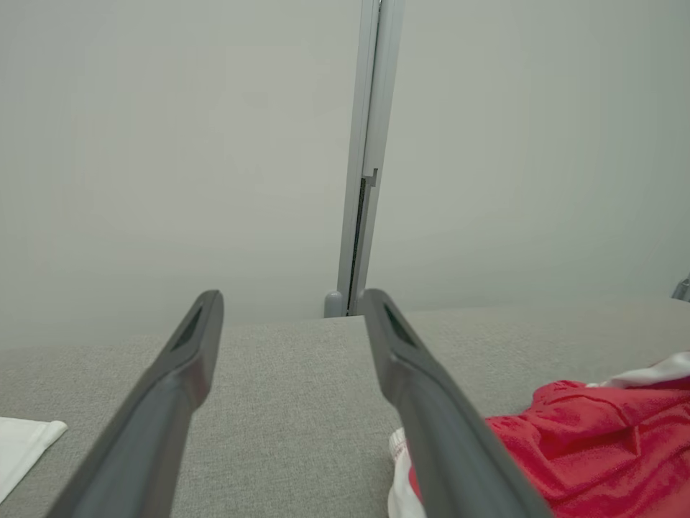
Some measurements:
Estimate the camera's range to the spot at (x=10, y=260). Measure in inches. Reply in plain English.

21.9 inches, roughly.

Please tell me the depth of the spot at (x=650, y=106) as seen from the camera. Measure in inches. Reply in plain English.

Close to 32.3 inches.

Looking at this photo, what's the depth of the spot at (x=67, y=33) (inches)? Reply in plain English.

About 18.7 inches from the camera.

Which is nearest the camera out of the spot at (x=466, y=50) and the spot at (x=674, y=113)? Reply in plain English.

It's the spot at (x=466, y=50).

